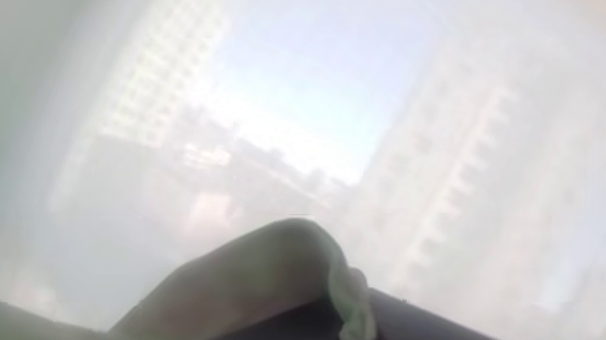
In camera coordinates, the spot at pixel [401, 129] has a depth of 76 cm.
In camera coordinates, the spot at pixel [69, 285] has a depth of 84 cm.
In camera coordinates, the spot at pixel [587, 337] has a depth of 67 cm.
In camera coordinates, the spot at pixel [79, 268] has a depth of 84 cm.
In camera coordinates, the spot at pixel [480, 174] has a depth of 73 cm.
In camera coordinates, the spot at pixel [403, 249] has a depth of 74 cm.
